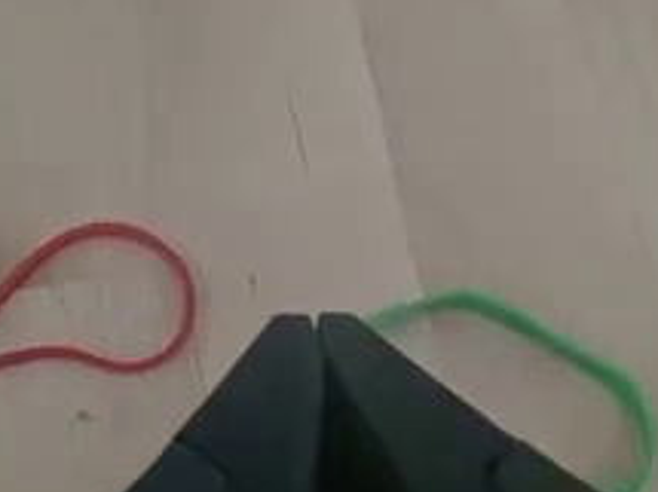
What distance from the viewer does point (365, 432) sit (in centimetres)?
8.2

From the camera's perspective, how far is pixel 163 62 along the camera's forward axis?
214 mm

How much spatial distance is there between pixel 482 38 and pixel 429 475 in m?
0.161

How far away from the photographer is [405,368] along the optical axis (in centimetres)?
9.4

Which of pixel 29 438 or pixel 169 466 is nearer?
pixel 169 466

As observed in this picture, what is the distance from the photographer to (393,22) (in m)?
0.219

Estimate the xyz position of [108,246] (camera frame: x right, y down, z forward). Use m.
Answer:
(-0.046, 0.000, 0.204)

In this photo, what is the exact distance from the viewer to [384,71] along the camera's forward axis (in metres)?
0.217

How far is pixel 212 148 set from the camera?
21.0cm

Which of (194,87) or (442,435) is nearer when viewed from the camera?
(442,435)

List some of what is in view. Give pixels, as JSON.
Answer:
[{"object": "green band", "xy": [549, 362]}]

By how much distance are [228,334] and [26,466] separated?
48mm

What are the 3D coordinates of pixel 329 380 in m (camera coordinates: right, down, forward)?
(0.000, 0.012, 0.091)

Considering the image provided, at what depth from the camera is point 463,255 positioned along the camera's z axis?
0.208 m

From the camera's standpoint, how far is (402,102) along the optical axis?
21.5 cm

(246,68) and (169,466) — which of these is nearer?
(169,466)

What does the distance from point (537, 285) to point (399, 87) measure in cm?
5.1
